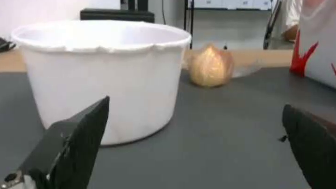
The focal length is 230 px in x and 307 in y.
<question>What is the depth value of the bowl at (102, 78)? (Unit: cm) Leave out the unit.</question>
<answer>23.1</answer>
<question>What is the true length of the wad at (211, 66), not its size in pixels? (Unit: cm) Leave out the unit.</question>
<answer>9.8</answer>
<question>How far are the wad at (211, 66) and the bowl at (102, 78) from each other? (Unit: cm) Leave out the unit.</question>
<answer>26.1</answer>
